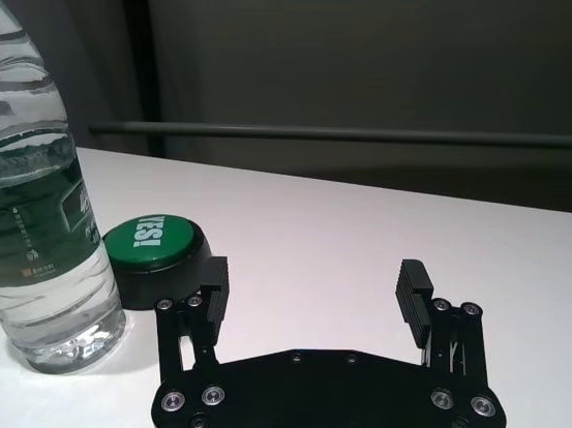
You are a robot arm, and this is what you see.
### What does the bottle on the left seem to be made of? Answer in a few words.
Clear plastic

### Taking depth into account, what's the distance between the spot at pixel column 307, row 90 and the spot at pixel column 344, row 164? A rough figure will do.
The distance separating the spot at pixel column 307, row 90 and the spot at pixel column 344, row 164 is roughly 200 mm.

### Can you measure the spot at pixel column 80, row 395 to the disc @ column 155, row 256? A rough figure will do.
As the crow flies, the spot at pixel column 80, row 395 to the disc @ column 155, row 256 is 86 mm.

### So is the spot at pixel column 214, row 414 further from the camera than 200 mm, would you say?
no

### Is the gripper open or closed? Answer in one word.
Open

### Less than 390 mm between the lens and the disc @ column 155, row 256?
yes

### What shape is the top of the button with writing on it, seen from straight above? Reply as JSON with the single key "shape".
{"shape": "round"}

